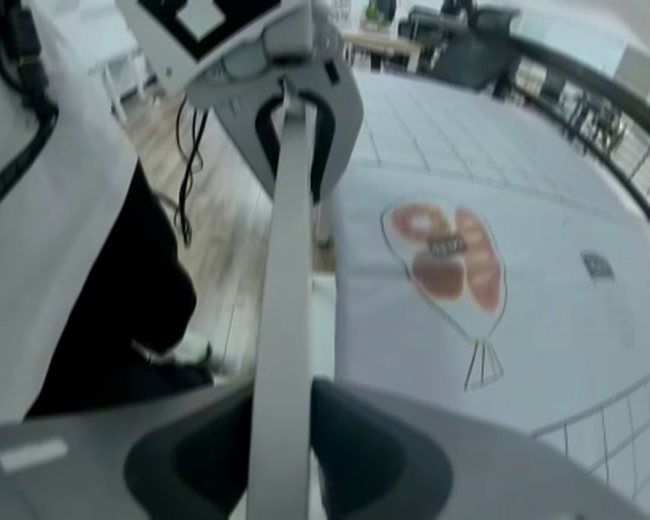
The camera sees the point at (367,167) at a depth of 296 millimeters.
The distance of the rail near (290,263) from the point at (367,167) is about 232 millimeters.
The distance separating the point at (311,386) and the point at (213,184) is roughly 1599 millimeters.
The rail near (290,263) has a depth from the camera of 110 millimeters.
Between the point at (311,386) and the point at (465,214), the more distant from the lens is the point at (465,214).
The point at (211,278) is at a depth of 1032 millimeters.
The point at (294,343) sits 93 millimeters from the camera.
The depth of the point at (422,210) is 257 millimeters.
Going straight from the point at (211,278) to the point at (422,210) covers 1011 millimeters.
